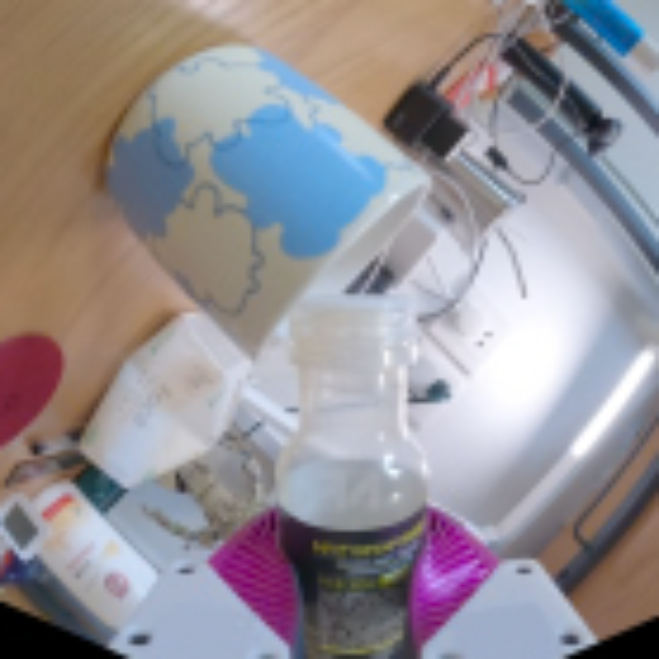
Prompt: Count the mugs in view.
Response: There is one mug.

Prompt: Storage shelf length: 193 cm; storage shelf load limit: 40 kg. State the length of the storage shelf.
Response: The storage shelf is 193 cm long.

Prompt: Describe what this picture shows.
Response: A gripper with magenta fingers holds a clear bottle of liquid up to a tilted cream and blue mug, with a wooden surface, cables and assorted clutter around them.

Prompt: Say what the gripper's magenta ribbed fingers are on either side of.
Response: They are on either side of a clear bottle with a dark label.

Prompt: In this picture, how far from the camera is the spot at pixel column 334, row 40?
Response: 154 mm

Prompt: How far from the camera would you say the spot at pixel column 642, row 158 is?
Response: 448 mm

